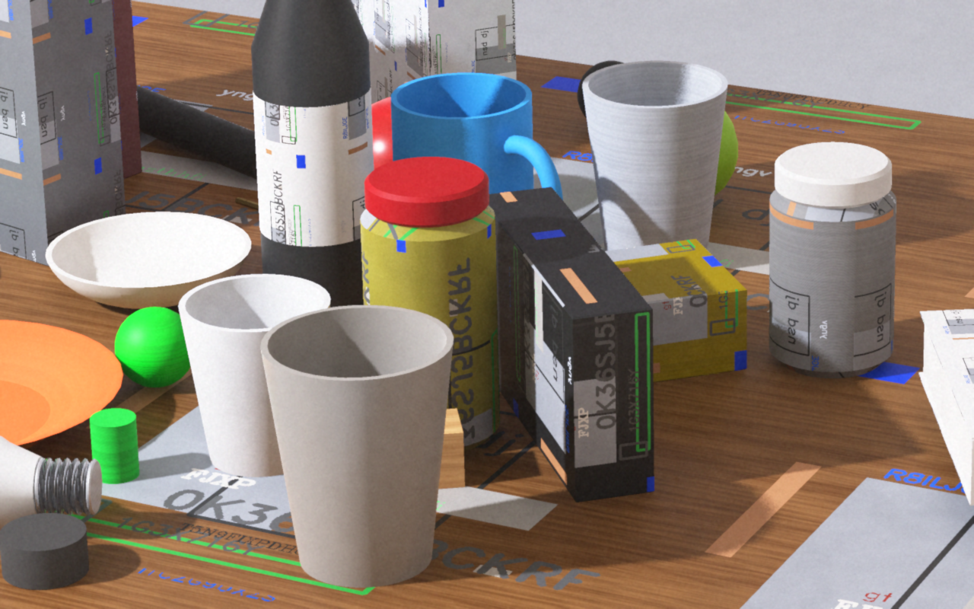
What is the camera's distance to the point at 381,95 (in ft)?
7.14

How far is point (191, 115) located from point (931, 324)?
54.6 centimetres

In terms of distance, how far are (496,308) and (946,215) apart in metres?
0.38

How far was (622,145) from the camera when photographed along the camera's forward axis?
1920 millimetres

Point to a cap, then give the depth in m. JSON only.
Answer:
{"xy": [44, 551], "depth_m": 1.626}

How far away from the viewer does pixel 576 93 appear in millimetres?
2229

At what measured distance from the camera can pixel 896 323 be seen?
1889 millimetres

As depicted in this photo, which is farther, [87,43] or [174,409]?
[87,43]

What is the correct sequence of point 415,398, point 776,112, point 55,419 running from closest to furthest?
point 415,398, point 55,419, point 776,112

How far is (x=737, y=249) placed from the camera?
1988 millimetres

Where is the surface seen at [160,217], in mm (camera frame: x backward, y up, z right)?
(-1992, 47, -175)

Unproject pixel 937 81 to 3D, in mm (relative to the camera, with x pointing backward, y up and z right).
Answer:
(-4493, 269, 545)

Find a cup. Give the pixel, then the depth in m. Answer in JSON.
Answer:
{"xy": [655, 150], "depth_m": 1.916}

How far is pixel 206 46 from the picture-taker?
2.33m

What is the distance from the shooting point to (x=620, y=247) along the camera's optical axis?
1.95 metres

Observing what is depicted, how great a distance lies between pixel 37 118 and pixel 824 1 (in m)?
2.93

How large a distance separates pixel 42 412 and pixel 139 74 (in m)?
0.52

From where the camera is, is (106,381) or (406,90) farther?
(406,90)

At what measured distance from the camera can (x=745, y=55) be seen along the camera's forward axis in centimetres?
460.3
